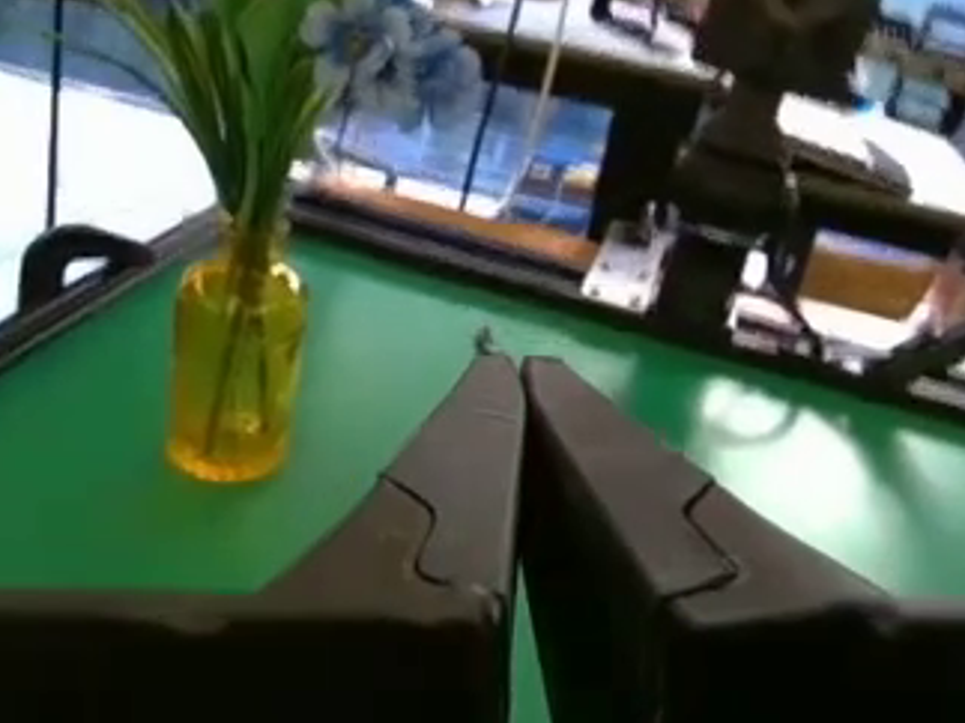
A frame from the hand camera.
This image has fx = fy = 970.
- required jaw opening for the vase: 6.1 cm
